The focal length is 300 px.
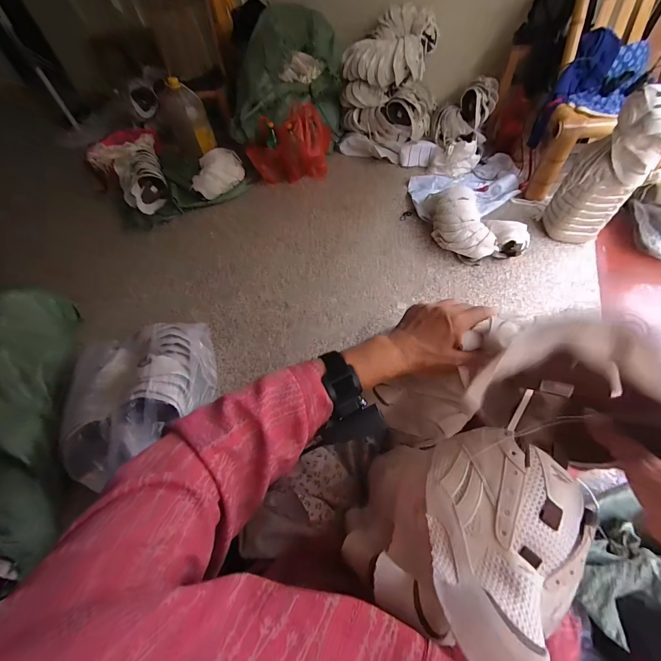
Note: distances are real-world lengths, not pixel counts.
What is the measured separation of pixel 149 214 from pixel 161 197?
10.3 cm

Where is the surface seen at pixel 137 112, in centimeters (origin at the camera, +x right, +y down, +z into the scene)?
(-105.9, -120.1, 166.1)

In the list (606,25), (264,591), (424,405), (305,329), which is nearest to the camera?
(264,591)

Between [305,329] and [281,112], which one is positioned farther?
[281,112]

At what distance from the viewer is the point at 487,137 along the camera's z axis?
1.54 metres

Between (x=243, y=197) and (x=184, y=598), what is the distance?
1.59 metres

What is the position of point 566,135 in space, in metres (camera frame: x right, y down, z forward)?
(0.878, -0.725, 1.122)

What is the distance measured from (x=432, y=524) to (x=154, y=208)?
156.8 cm

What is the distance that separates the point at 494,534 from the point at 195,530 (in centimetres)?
23.1

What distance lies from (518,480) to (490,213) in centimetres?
131.6

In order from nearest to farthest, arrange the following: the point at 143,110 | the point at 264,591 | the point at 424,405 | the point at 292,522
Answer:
the point at 264,591 → the point at 292,522 → the point at 424,405 → the point at 143,110

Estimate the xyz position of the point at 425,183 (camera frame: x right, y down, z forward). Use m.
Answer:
(0.446, -0.686, 1.413)

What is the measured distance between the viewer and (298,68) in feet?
4.76

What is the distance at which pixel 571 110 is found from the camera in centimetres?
111.1

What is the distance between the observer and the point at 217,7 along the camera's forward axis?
164.0 centimetres

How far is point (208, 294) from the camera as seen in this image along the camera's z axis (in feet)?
3.67

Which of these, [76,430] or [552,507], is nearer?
[552,507]

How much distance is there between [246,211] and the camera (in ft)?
4.69

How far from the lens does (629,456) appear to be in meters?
0.27

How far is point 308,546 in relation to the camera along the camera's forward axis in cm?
35.7

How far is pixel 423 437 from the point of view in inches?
15.46

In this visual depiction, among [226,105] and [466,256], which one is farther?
[226,105]

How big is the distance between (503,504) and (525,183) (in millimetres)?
1580
